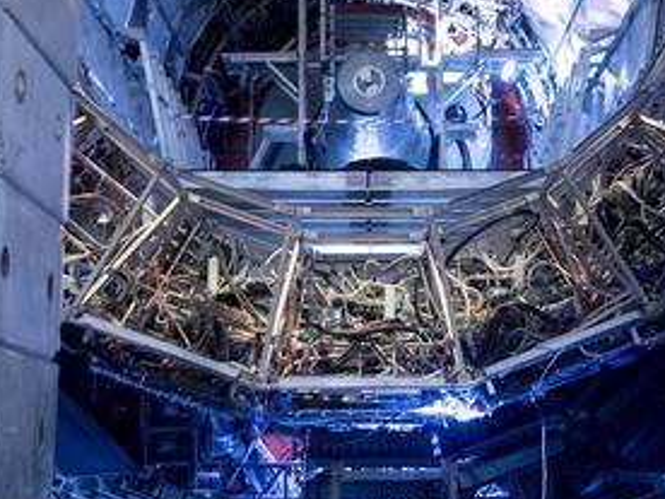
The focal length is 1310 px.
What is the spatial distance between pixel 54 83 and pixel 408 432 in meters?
8.67

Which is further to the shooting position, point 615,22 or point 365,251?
point 615,22

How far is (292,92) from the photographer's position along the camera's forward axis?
15.3 m

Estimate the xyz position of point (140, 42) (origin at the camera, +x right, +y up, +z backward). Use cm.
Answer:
(-188, 203, -1278)

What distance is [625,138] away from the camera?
9.37 meters

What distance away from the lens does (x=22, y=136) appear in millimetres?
4687

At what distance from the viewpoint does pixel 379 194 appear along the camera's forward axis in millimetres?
11600

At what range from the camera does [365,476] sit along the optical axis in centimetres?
1047

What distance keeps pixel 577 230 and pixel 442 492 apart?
12.8 ft

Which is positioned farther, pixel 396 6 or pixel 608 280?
pixel 396 6

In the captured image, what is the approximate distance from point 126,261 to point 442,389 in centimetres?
258

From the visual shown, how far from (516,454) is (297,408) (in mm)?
3144

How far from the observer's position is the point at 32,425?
4930 mm

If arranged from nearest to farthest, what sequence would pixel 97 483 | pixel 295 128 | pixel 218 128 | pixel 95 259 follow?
pixel 95 259 → pixel 97 483 → pixel 295 128 → pixel 218 128

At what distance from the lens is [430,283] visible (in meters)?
10.2

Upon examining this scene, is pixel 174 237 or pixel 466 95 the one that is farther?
pixel 466 95

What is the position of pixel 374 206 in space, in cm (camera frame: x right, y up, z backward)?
(36, 37, -1128)

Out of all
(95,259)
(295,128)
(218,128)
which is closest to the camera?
(95,259)

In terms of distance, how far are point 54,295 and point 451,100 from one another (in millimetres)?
11144

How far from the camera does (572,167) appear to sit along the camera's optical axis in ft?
31.7

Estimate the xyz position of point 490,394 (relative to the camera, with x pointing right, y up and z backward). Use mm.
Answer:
(1209, -1104, -10131)

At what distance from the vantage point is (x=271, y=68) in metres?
15.5

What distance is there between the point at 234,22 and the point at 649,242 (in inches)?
339
